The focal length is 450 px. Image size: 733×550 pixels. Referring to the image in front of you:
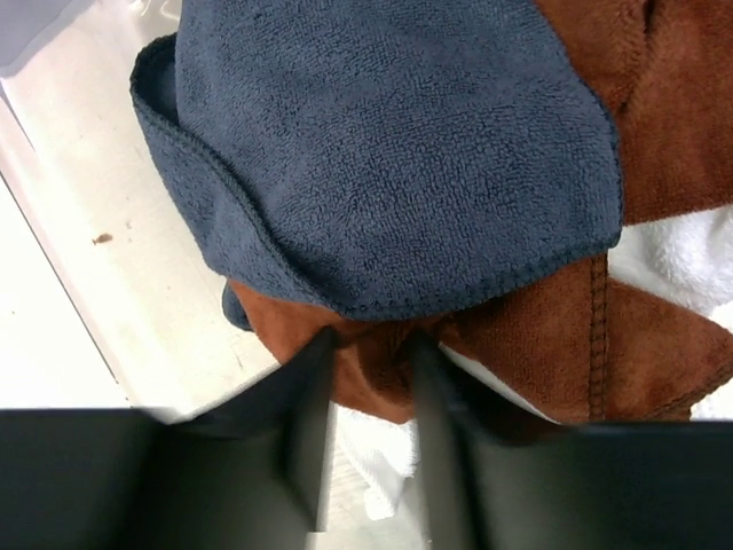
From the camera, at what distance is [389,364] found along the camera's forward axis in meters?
0.147

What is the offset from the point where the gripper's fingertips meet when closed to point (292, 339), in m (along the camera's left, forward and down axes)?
(0.028, 0.011, 0.002)

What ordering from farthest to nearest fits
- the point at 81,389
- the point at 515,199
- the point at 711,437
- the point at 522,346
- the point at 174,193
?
the point at 81,389, the point at 174,193, the point at 522,346, the point at 515,199, the point at 711,437

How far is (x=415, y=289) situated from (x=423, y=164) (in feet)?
0.103

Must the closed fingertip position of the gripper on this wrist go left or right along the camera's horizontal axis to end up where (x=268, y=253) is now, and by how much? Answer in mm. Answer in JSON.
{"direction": "left", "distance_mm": 30}

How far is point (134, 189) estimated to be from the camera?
0.868ft

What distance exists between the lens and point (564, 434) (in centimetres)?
3.4

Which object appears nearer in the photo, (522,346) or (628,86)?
(628,86)

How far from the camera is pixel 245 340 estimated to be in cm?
26.2

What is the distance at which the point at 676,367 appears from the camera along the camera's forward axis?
14.3 cm

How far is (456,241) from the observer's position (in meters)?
0.113

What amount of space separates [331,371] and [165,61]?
0.495 feet

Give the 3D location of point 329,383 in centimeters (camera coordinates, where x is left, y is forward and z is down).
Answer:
(1.2, 11.9, 2.7)

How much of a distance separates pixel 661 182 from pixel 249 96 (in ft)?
0.406

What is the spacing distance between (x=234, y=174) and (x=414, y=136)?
0.073 m

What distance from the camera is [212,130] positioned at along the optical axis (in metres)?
0.157

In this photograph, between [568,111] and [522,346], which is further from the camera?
[522,346]

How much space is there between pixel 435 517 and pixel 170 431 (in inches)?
2.25

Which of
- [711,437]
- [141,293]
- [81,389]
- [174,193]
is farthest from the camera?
[81,389]

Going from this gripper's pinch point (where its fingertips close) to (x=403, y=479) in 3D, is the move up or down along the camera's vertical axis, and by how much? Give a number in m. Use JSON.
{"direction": "down", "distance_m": 0.085}

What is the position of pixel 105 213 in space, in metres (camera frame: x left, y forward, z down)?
(0.165, 0.272, -0.042)

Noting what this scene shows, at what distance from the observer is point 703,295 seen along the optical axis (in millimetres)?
141

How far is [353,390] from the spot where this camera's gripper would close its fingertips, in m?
0.023

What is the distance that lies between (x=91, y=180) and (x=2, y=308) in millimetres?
121

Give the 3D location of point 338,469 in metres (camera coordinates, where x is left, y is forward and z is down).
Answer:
(0.022, 0.261, 0.109)

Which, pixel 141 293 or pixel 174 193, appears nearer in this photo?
pixel 174 193

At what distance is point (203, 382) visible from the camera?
0.901 feet
